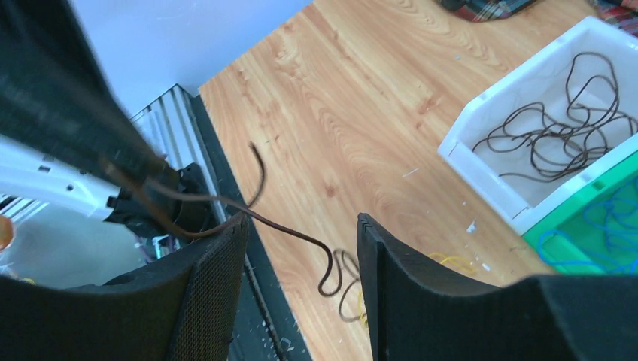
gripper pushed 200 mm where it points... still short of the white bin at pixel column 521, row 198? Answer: No.
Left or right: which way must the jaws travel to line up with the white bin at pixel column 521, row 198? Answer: It's right for the white bin at pixel column 521, row 198.
